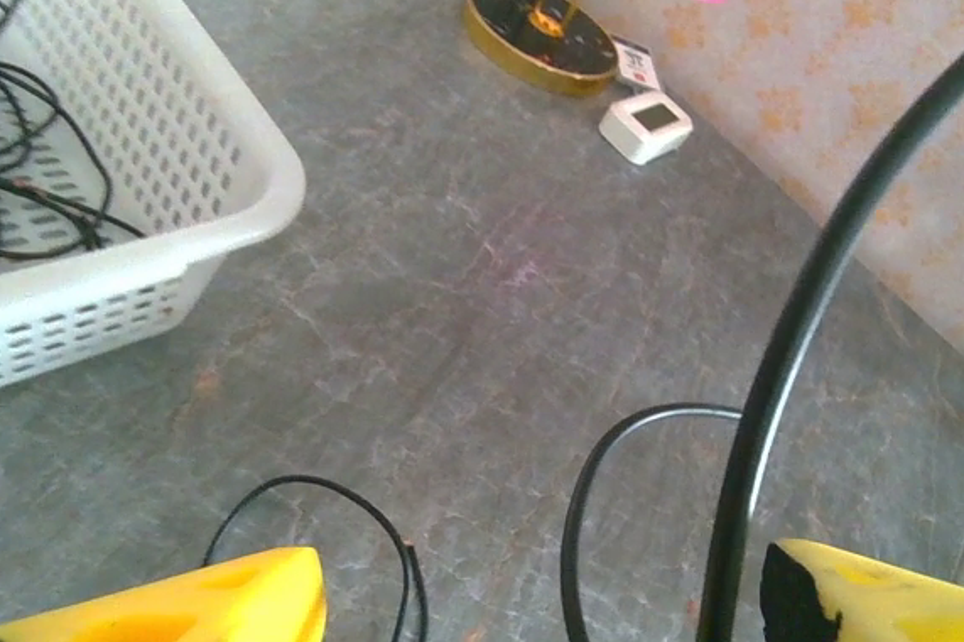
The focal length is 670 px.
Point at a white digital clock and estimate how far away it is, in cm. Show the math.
Pixel: (645, 127)
Endpoints: (622, 102), (670, 150)
Apparent size = √((670 - 622)² + (150 - 102)²) = 68 px
Real size ≈ 5.9 cm
Distance = focal length · real size / apparent size = 670 · 5.9 / 68 = 58.1 cm
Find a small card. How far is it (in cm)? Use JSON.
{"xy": [637, 73], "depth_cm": 65.7}
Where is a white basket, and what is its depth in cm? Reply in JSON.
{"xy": [206, 174], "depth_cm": 28.7}
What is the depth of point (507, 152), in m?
0.506
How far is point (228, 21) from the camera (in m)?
0.465
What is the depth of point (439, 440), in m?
0.339
